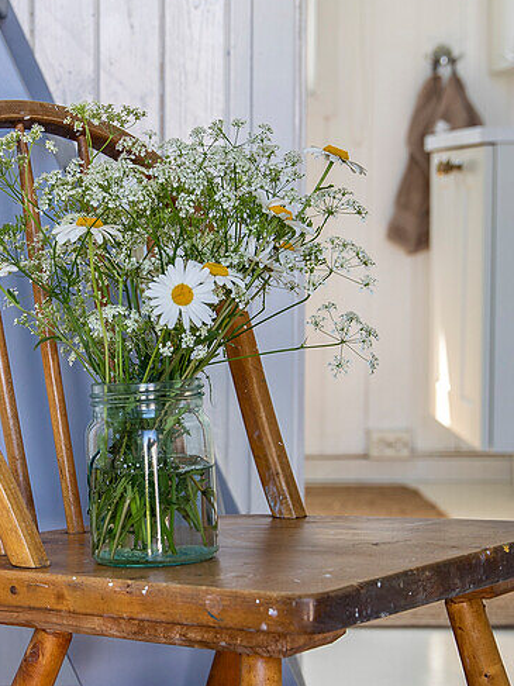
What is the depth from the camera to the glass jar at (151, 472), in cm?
111.3
